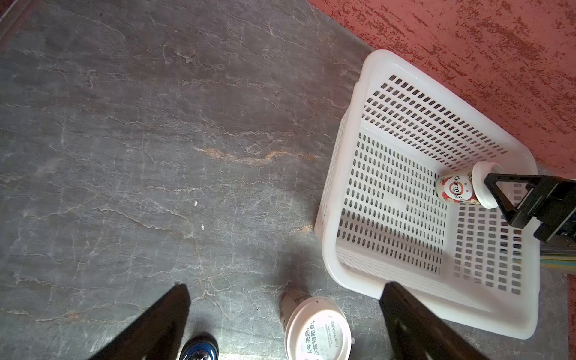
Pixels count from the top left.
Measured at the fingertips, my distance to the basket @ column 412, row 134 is 13.9 inches.
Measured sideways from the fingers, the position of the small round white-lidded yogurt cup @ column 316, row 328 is 1.3 inches to the right.
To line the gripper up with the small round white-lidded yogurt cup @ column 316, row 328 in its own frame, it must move 5.6 inches down.
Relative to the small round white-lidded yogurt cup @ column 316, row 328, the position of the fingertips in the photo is higher.
